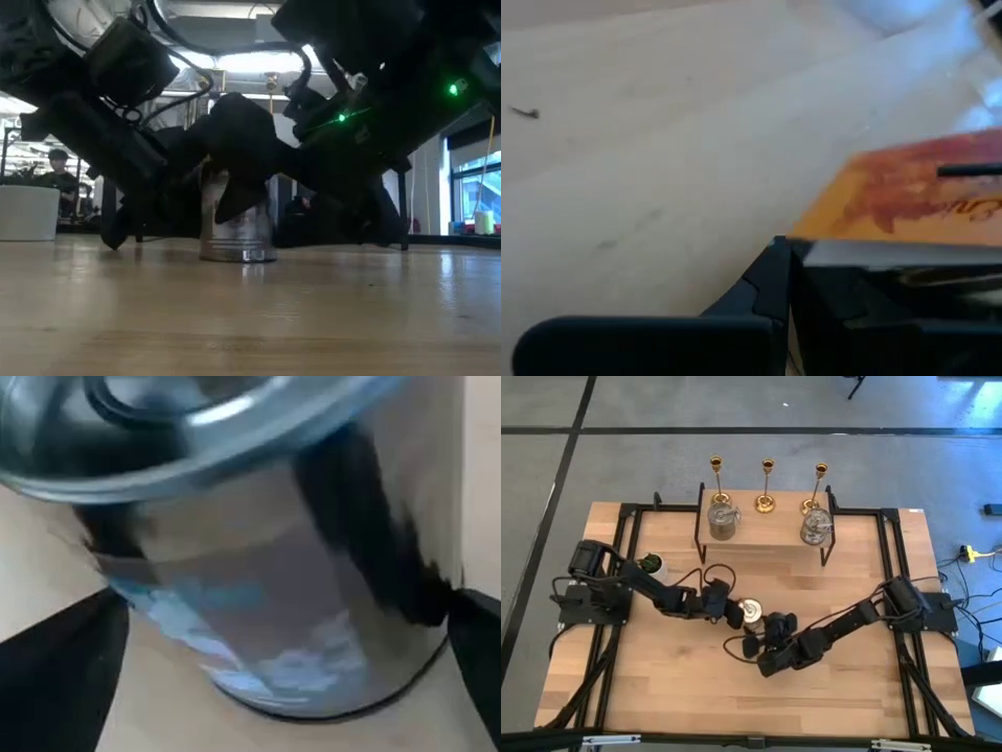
[request] What's the depth to the silver holder at [235, 494]?
a: 14.3 cm b: 8.9 cm c: 5.5 cm d: 22.8 cm
[reply] c
[request] I'd like the distance from the camera to the surface at [319, 644].
a: 5.4 cm b: 8.8 cm c: 3.3 cm d: 2.1 cm
[reply] b
[request] Estimate the camera's range to the surface at [153, 640].
a: 55.8 cm b: 15.0 cm c: 23.3 cm d: 36.0 cm
[reply] b
[request] What's the distance to the surface at [115, 522] from the camera position?
a: 6.0 cm b: 11.1 cm
[reply] a
[request] From this vantage point, how far off is the surface at [268, 649]?
a: 16.4 cm b: 8.8 cm
[reply] b
[request] Would you say the surface at [303, 689] or the surface at [1, 685] is farther from the camera?
a: the surface at [303, 689] b: the surface at [1, 685]
[reply] a
